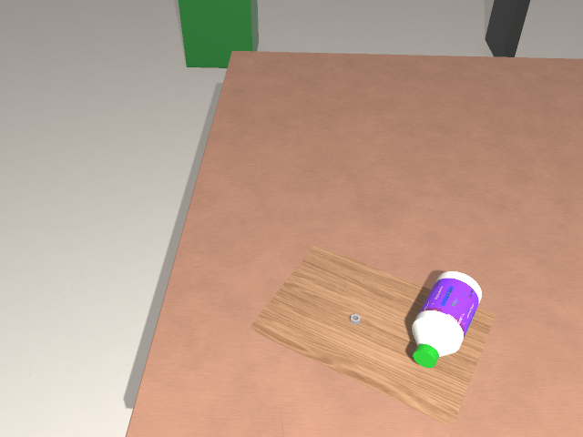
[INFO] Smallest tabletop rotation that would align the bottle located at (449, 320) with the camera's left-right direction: 59°
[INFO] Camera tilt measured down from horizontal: 41°
